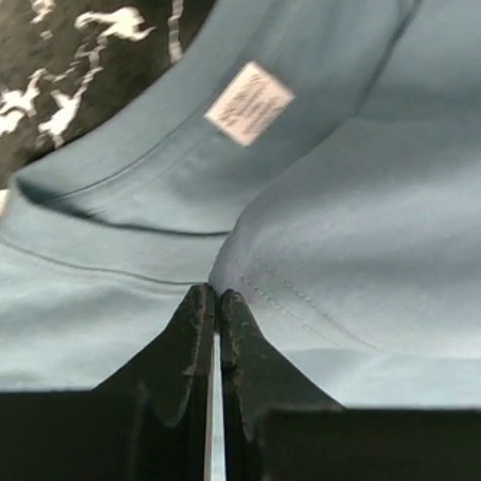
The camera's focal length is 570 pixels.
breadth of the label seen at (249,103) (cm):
3
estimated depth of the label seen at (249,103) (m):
0.21
